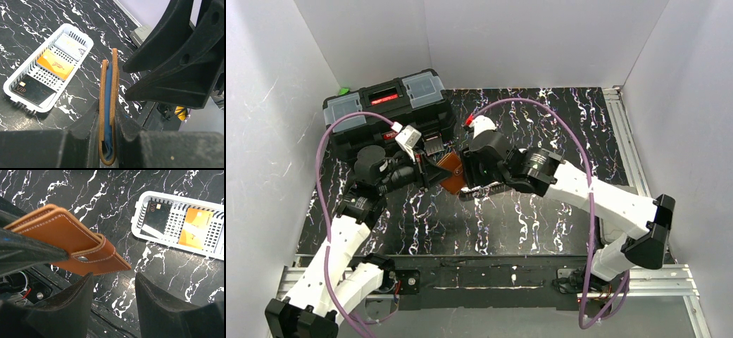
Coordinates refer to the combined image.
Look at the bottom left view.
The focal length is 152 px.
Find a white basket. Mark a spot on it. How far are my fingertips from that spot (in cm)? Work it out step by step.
Where the fingertips would meet: at (113, 274), depth ~ 14.9 cm
White basket: at (138, 215), depth ~ 34.6 cm
Forward = object depth - fingertip depth = 34.6 - 14.9 = 19.7 cm
Right of the fingertips ~ 5.4 cm
Down from the fingertips ~ -11.0 cm
Distance = sqrt(forward**2 + right**2 + down**2) = sqrt(19.7**2 + 5.4**2 + (-11.0)**2) = 23.2 cm
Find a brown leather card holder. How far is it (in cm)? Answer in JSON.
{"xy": [68, 243], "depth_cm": 12.6}
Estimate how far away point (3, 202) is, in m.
0.116
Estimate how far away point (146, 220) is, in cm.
36.7
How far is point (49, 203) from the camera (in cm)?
43.3
